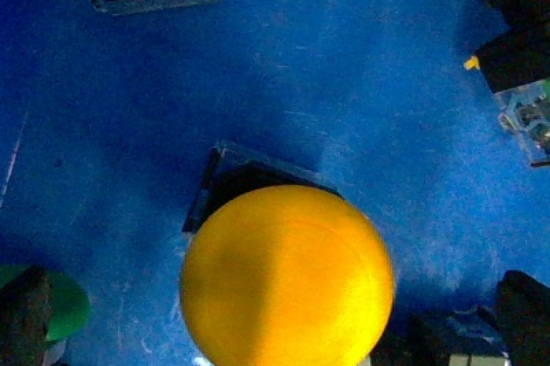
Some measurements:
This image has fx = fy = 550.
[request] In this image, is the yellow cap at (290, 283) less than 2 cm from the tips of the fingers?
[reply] Yes
